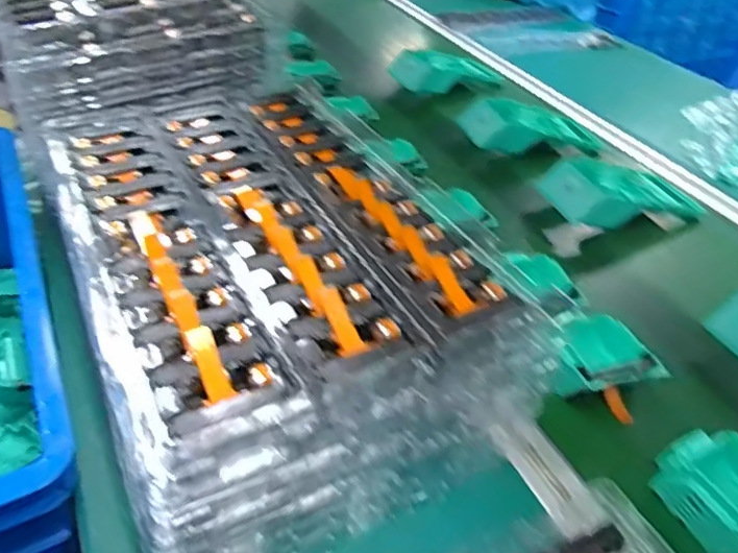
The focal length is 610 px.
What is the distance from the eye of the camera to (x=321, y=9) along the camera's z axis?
167.9 centimetres

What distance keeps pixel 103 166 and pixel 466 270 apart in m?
0.302

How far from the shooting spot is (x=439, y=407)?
38.6 cm

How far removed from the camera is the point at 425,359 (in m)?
0.366

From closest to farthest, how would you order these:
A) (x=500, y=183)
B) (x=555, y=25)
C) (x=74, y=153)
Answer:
(x=74, y=153) → (x=500, y=183) → (x=555, y=25)

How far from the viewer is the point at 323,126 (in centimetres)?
56.8

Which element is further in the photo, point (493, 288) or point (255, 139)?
point (255, 139)

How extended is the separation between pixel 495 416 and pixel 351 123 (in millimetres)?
476

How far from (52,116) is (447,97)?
0.632 metres

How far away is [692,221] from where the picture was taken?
765mm

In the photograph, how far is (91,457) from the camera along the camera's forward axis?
0.444 m

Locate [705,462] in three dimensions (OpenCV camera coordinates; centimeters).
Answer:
(23.7, 12.9, 49.1)

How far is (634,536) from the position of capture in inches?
15.66

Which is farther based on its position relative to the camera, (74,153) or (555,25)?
(555,25)

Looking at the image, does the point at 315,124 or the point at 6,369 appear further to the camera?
the point at 6,369

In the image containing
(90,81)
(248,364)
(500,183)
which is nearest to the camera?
(248,364)

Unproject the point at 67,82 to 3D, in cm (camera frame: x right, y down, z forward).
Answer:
(-28.3, -18.1, 52.2)

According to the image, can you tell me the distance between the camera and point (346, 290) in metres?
0.398

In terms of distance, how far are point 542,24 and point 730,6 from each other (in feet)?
4.465

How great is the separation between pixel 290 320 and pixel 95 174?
0.224m

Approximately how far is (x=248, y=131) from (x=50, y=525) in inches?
13.94

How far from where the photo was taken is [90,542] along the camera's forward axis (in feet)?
1.397

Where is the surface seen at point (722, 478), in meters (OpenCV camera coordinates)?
(0.245, 0.137, 0.483)
